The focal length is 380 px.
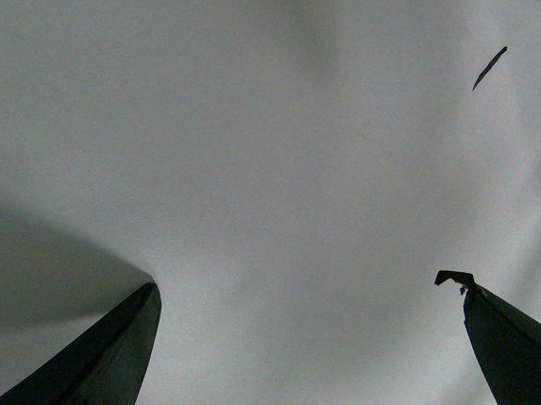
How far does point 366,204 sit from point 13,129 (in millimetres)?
110

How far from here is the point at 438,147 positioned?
156 mm

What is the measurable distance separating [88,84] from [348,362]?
5.86 inches

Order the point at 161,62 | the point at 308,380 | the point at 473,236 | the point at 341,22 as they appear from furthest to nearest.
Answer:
the point at 473,236 > the point at 308,380 > the point at 341,22 > the point at 161,62

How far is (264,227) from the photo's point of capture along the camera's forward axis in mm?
115

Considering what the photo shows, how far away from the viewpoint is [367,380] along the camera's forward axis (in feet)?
0.596

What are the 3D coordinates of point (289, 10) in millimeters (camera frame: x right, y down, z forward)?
(5, -50, 99)

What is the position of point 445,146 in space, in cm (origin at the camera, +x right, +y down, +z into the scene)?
(7.4, -2.4, 15.9)

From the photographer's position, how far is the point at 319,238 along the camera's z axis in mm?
130

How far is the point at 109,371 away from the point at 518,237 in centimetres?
25.6

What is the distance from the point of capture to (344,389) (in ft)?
0.564

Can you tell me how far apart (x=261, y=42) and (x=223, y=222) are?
49mm

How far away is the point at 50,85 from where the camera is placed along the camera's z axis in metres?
0.076

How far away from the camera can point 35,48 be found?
7.3cm

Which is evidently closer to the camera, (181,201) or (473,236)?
(181,201)

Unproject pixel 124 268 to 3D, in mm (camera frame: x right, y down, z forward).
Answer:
(-37, 17, 96)

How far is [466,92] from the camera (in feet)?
0.509

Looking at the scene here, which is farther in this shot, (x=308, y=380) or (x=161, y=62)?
(x=308, y=380)

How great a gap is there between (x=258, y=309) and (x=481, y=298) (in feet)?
0.214

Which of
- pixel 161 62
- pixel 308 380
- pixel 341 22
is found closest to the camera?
pixel 161 62

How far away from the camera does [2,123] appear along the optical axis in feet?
0.242

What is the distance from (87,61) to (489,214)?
20.7 cm

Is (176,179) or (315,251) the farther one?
(315,251)
